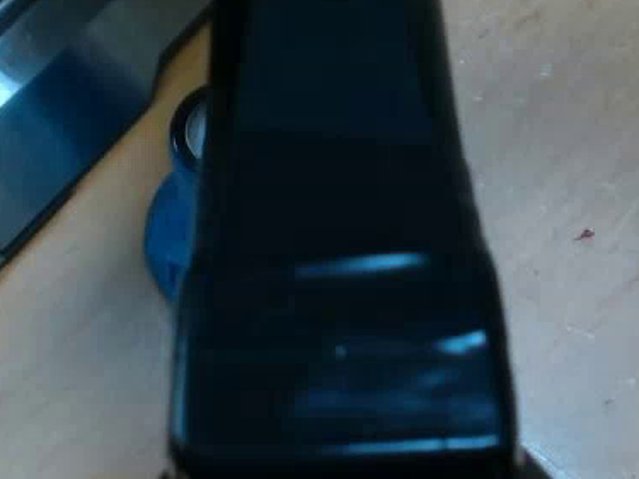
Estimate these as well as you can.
Can you tell how far the worktop seen at <636, 159> is from the camera in centimetres? Leave out the unit. -> 29.1
Tell me the distance between the camera and the dark handle seen at <338, 159>. (Unit: centimetres) Leave out the unit. -> 8.3
which one closer to camera, pixel <283, 300> or pixel <515, 179>? -> pixel <283, 300>
Is pixel <215, 176> less than 4 centimetres out from the lens? Reply YES or NO. -> NO
